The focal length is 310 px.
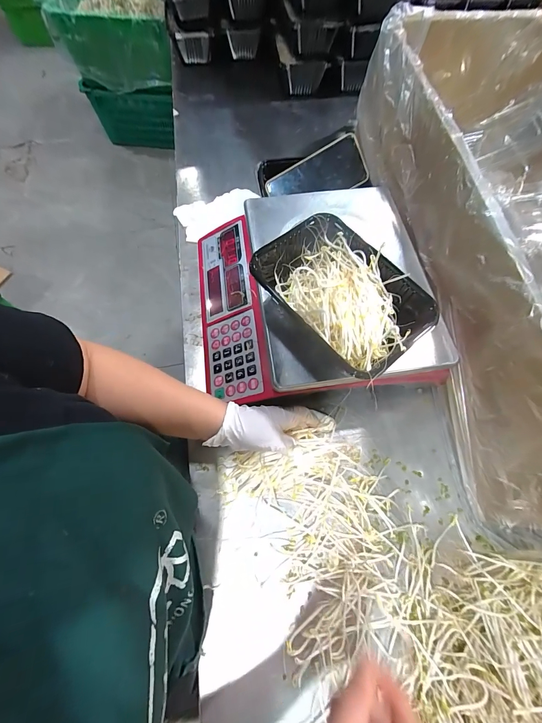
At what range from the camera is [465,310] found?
0.369 meters

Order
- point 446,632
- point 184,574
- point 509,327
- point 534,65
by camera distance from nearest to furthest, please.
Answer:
point 184,574 < point 509,327 < point 446,632 < point 534,65

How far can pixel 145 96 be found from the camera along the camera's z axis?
1.634 meters

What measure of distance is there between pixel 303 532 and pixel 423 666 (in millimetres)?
172

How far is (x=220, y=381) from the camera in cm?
41.2

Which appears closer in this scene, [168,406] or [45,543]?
[45,543]

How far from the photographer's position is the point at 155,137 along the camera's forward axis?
6.200 feet

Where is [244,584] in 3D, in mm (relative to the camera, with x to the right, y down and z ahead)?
(-31, 257, 356)

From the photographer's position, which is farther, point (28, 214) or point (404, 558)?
point (28, 214)

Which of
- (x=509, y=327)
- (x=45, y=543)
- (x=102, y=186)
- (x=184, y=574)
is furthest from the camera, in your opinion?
(x=102, y=186)

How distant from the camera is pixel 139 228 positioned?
1659 mm

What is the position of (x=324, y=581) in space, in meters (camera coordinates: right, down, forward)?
(0.063, 0.256, 0.359)

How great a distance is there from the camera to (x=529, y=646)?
32.1 centimetres

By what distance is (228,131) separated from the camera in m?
0.685

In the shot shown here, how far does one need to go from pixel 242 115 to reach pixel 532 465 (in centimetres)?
85.0

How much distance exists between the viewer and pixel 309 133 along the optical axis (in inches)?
27.13

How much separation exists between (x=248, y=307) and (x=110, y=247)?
1.597 meters

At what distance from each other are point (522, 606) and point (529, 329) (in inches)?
12.19

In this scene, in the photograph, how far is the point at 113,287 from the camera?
1.601m

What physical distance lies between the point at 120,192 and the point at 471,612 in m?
2.143

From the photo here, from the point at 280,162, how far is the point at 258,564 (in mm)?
605

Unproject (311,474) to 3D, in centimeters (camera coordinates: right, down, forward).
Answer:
(5.2, 14.7, 40.3)

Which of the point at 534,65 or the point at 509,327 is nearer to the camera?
the point at 509,327
